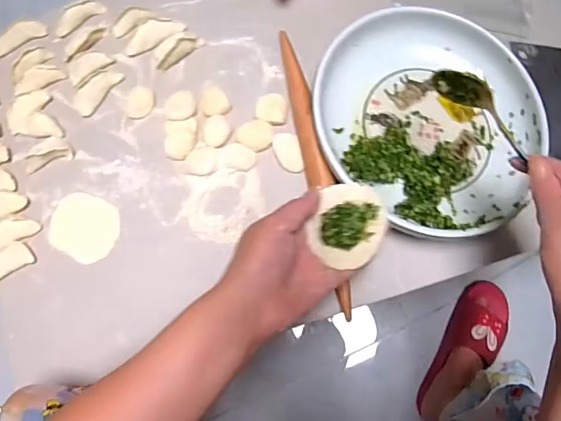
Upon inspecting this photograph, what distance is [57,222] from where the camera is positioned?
1.702 feet

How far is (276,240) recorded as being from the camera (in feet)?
1.155

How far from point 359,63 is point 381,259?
206 mm

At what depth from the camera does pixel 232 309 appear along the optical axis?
0.336 metres

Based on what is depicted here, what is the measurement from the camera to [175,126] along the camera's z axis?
0.522m

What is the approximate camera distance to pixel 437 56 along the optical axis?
522mm

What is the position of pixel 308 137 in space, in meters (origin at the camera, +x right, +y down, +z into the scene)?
(0.030, -0.074, 0.502)

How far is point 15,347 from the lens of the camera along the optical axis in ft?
1.602

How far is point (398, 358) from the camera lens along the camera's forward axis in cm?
80.5

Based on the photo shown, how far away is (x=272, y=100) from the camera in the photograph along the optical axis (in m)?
0.521

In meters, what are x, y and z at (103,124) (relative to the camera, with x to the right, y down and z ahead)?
(-0.200, -0.105, 0.541)

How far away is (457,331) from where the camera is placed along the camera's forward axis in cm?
76.6

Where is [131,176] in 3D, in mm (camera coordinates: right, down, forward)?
(-162, -40, 527)

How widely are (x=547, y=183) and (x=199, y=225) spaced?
0.339m
